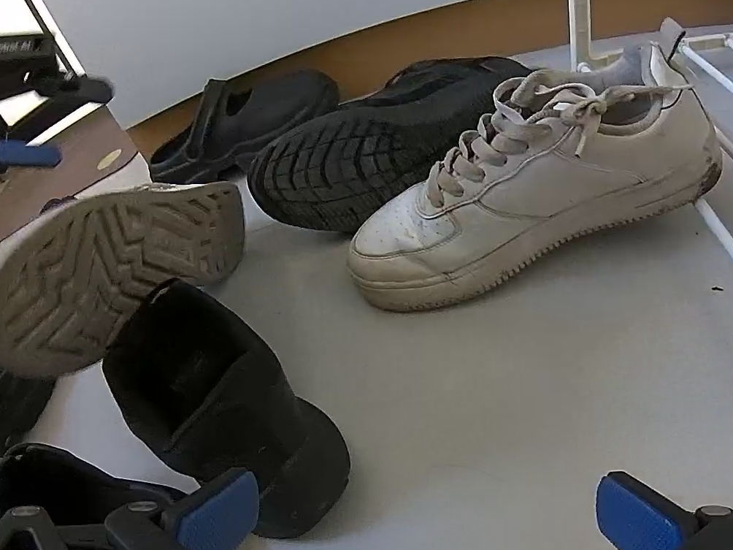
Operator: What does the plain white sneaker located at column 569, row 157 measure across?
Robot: 10.4 centimetres
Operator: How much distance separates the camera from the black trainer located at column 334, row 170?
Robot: 42.3 centimetres
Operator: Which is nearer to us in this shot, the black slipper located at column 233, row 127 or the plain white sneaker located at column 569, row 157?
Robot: The plain white sneaker
